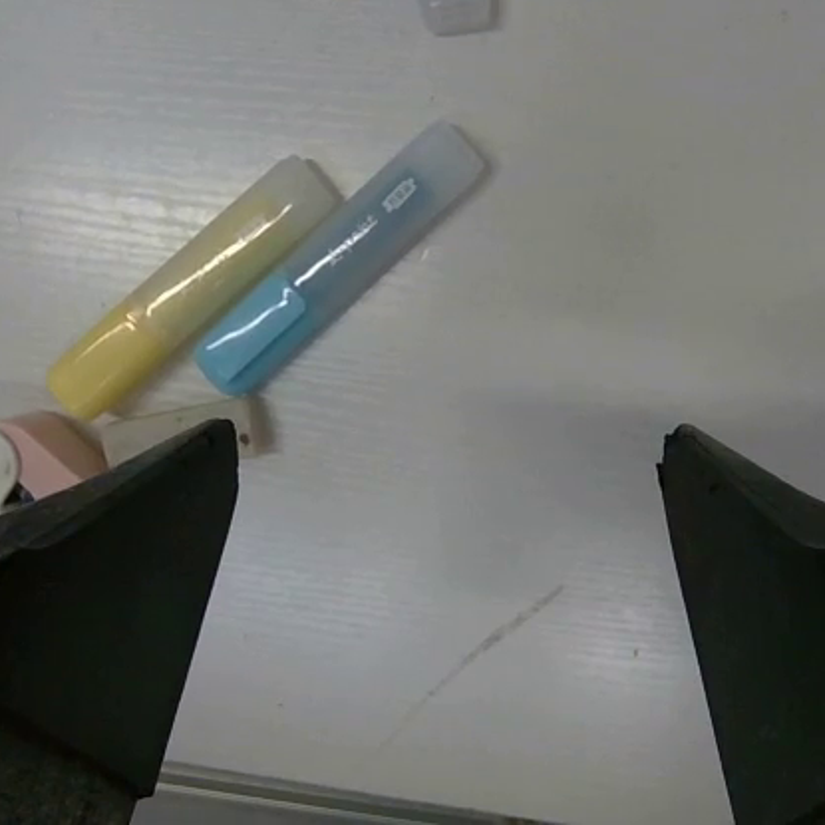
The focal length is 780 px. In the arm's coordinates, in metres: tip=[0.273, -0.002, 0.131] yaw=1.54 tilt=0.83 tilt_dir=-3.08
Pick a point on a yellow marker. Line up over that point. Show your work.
Yellow marker: pixel (275, 213)
Where the gripper would land: (496, 384)
Gap right in the picture ~ -0.075 m
Gap up in the picture ~ 0.058 m
Picture right, in the arm's axes = (cos(yaw), sin(yaw)) = (cos(1.54), sin(1.54)) = (0.031, 1.000)
Picture up, in the arm's axes = (-sin(yaw), cos(yaw)) = (-1.000, 0.031)
Move = gap right * picture right + gap up * picture up = -0.075 * (0.031, 1.000) + 0.058 * (-1.000, 0.031) = (-0.060, -0.073) m
Goal = tip + move = (0.273, -0.002) + (-0.060, -0.073) = (0.213, -0.075) m
Length of the move = sqrt((-0.060)**2 + (-0.073)**2) = 0.094 m
Lined up before the move (within 0.02 m)? 0.094 >= 0.02, so no
